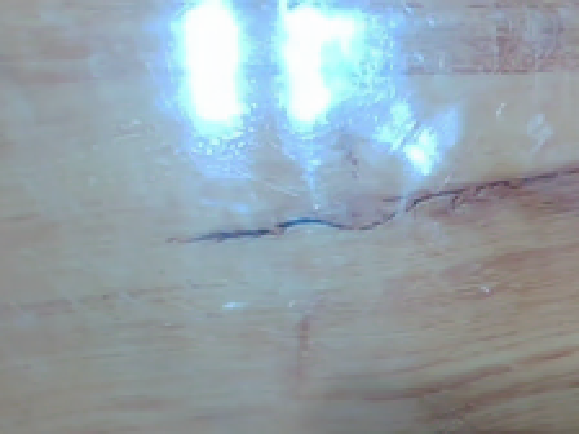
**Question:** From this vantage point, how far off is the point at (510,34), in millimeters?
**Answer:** 423 millimeters

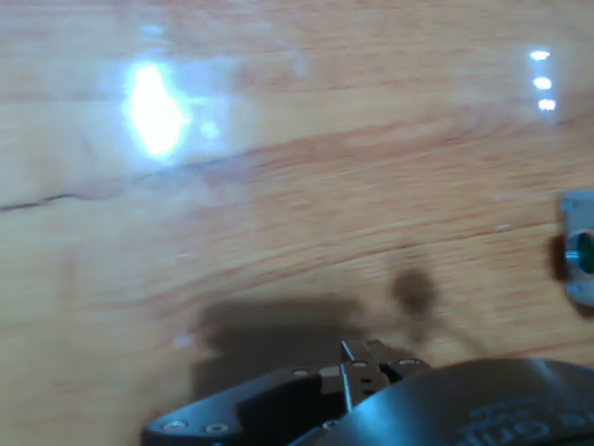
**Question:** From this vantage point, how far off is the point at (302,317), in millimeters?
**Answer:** 340 millimeters

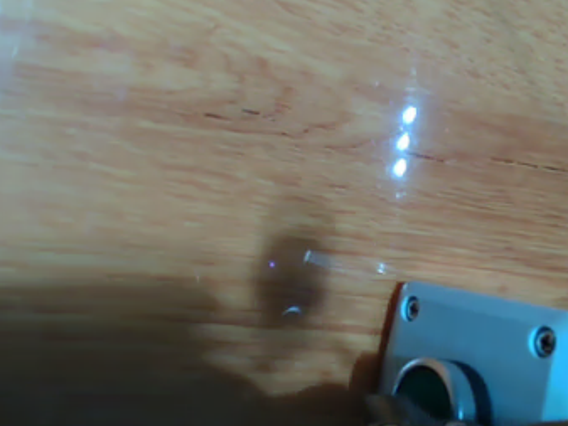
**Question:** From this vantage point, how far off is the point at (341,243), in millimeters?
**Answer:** 249 millimeters

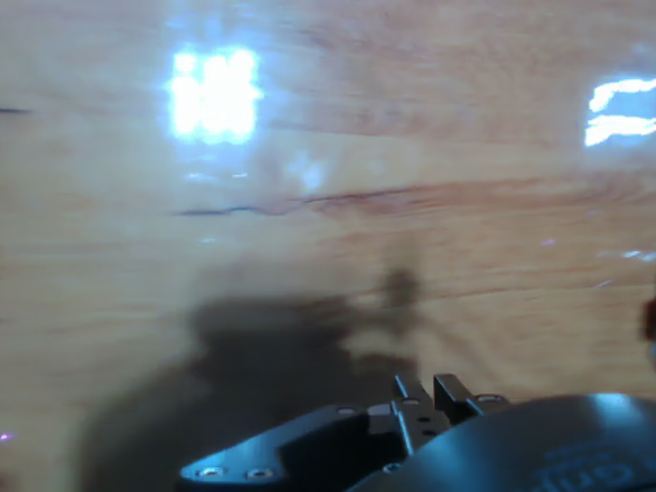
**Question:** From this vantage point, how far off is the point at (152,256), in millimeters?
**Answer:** 391 millimeters

